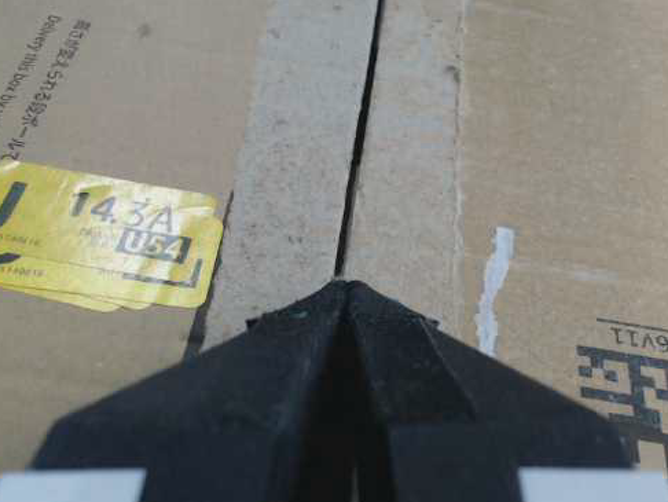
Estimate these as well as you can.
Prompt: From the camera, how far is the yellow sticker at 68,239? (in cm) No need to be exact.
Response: ~17 cm

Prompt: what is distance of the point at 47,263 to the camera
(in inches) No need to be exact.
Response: ~7 in

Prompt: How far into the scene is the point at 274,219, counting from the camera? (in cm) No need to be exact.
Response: ~18 cm

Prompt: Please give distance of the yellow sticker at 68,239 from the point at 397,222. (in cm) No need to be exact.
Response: ~7 cm

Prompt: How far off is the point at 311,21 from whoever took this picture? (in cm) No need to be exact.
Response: ~20 cm

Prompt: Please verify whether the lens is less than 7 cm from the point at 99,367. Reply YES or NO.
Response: NO

